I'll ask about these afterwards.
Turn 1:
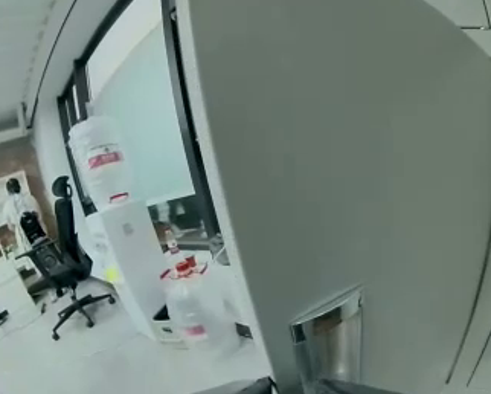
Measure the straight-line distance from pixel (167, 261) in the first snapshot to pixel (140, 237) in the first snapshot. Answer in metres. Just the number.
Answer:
0.23
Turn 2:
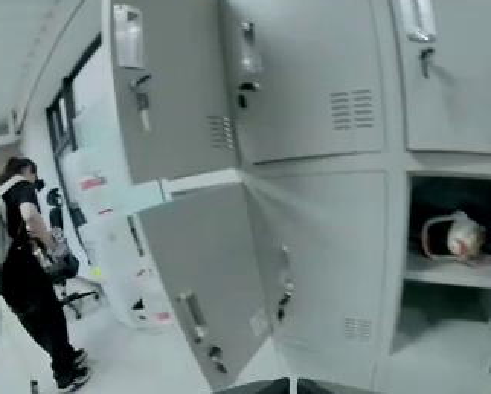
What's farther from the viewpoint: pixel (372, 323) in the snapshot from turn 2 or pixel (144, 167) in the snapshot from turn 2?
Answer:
pixel (372, 323) in the snapshot from turn 2
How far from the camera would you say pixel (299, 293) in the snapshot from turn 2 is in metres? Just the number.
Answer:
0.49
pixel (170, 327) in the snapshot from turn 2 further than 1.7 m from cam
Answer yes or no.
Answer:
No
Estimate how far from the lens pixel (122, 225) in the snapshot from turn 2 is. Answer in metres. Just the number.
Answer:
1.67
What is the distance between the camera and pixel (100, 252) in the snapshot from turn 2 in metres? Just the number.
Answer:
1.50
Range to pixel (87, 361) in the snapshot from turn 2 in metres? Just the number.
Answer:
1.28
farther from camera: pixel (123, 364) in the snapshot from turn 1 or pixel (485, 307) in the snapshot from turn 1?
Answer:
pixel (123, 364) in the snapshot from turn 1
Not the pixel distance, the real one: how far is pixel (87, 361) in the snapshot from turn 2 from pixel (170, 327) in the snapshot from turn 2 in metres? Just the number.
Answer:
0.74
